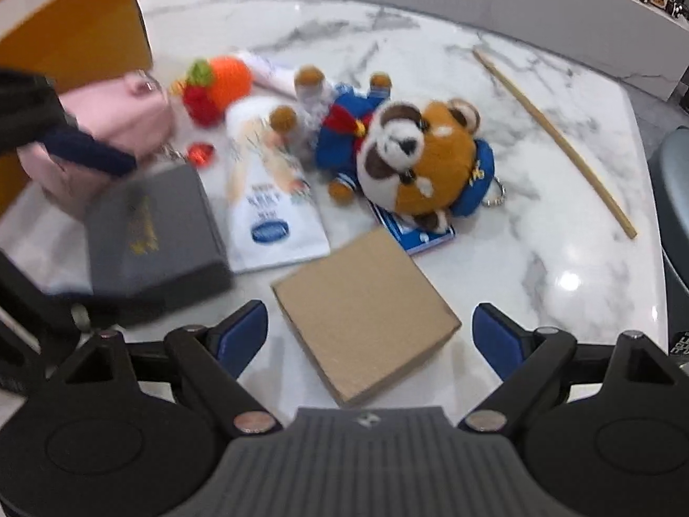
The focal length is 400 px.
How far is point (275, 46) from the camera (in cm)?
33.4
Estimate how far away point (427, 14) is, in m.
1.196
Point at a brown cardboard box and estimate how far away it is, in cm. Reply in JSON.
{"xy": [365, 312], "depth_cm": 15.5}
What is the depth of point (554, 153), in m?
0.281
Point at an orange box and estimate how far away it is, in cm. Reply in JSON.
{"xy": [67, 20], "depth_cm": 19.9}
